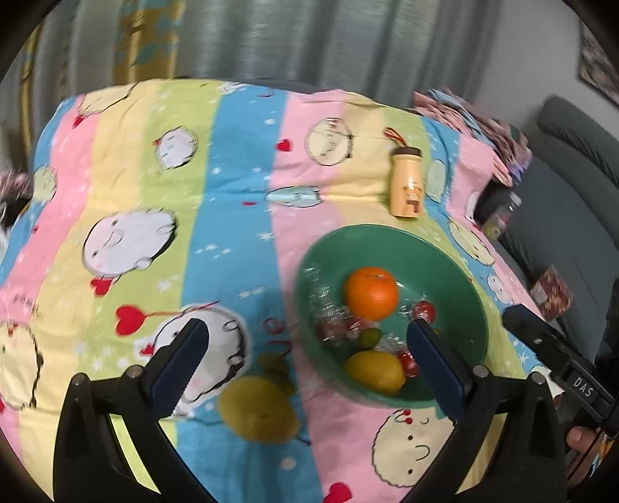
The real-world distance between pixel 419,418 and pixel 185,119 is approximately 21 inches.
Weighing pixel 185,119 against pixel 219,308 for camera distance, the nearer is pixel 219,308.
Pixel 327,436 sits 7 inches from the camera.
Checking pixel 453,317 against pixel 419,418, the one with less depth is pixel 419,418.
